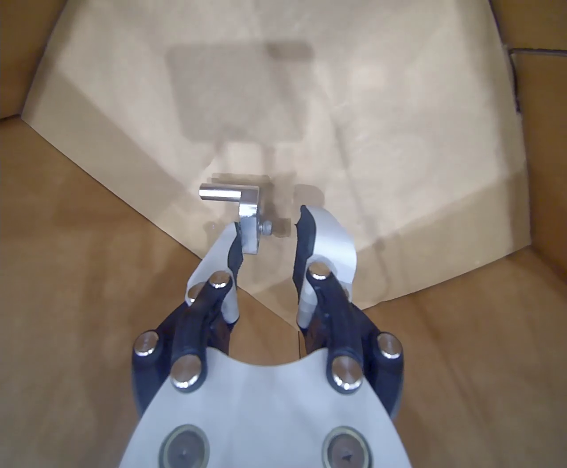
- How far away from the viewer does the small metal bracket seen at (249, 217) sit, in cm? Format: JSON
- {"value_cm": 11.6}
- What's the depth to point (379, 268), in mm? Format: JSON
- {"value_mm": 168}
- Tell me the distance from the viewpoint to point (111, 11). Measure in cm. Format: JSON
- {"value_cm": 7.9}
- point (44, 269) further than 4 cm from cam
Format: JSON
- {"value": true}
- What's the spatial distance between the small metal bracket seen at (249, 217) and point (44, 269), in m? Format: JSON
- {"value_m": 0.100}
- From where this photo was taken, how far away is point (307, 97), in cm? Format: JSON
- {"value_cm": 9.8}
